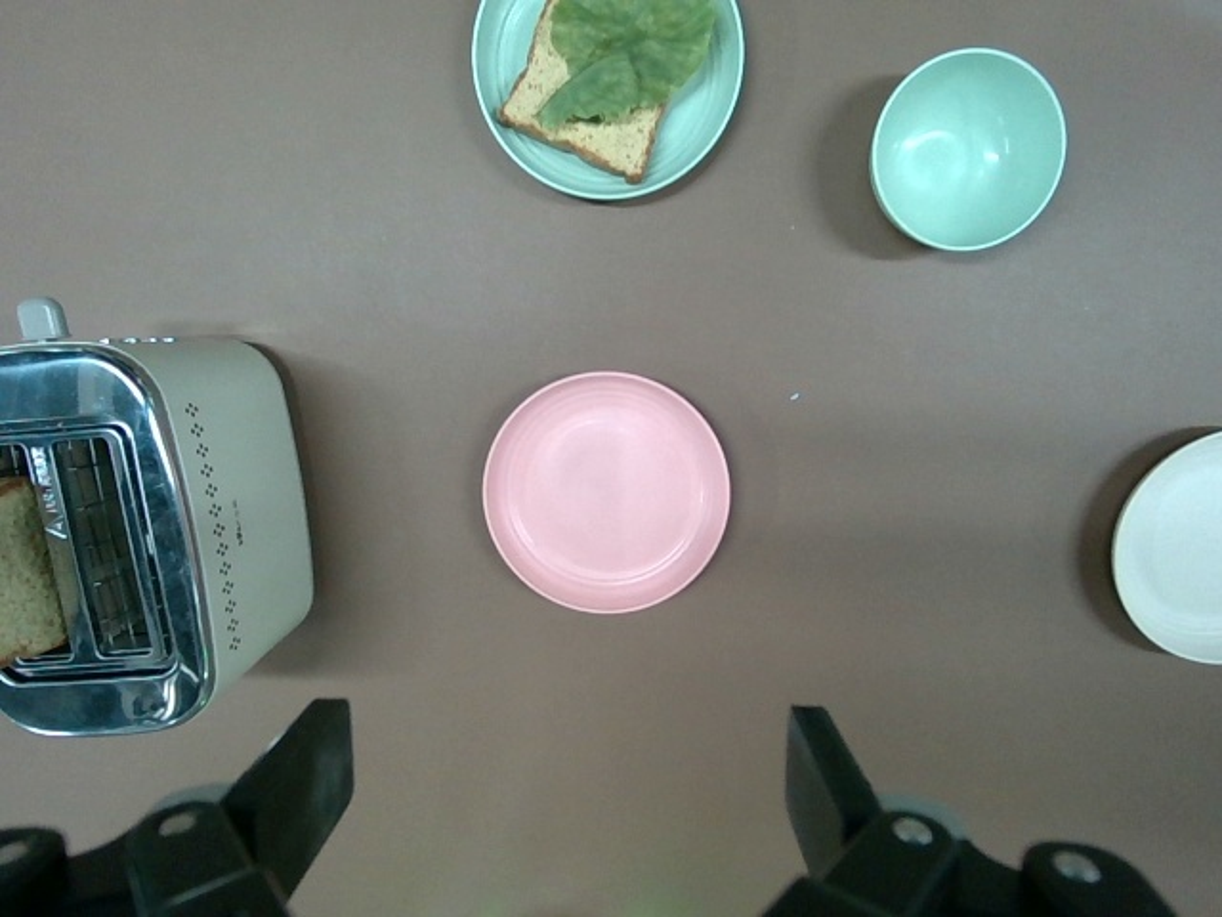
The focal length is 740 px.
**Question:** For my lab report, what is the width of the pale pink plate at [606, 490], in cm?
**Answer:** 20.2 centimetres

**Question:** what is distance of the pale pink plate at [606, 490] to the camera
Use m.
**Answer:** 0.618 metres

